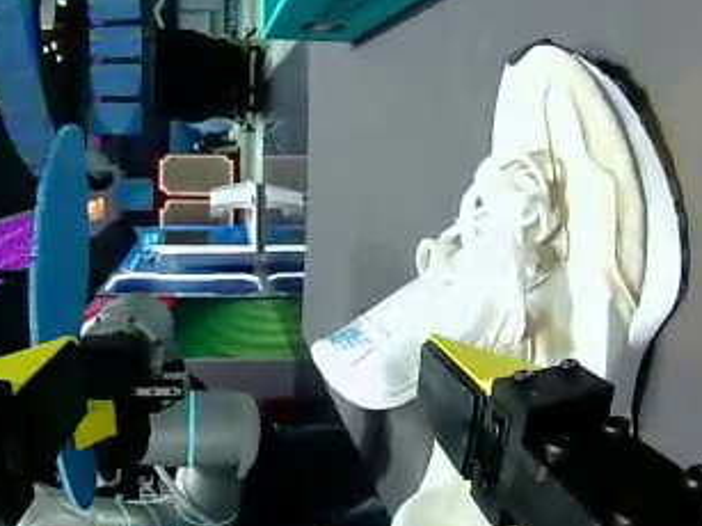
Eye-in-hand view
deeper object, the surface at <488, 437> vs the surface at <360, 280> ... the surface at <360, 280>
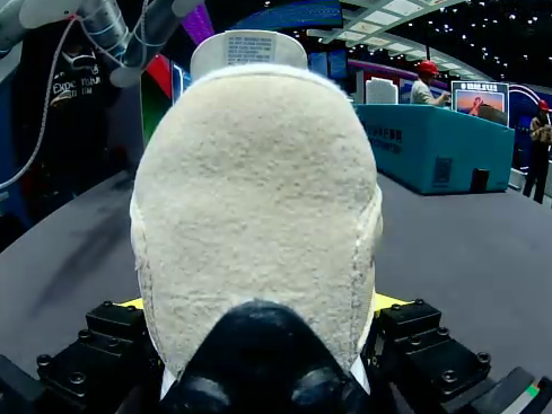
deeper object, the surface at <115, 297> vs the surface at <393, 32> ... the surface at <393, 32>
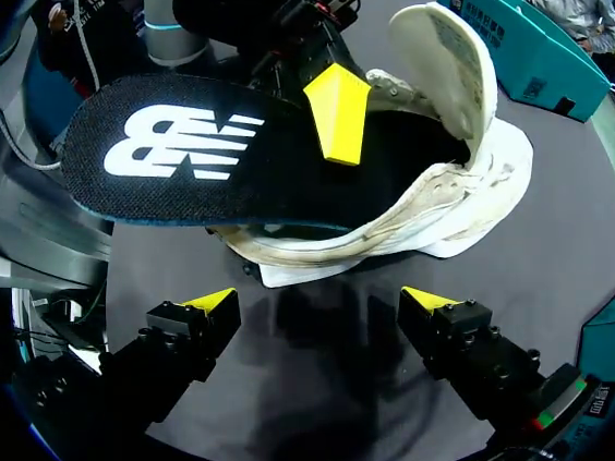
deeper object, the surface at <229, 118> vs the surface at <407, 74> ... the surface at <407, 74>
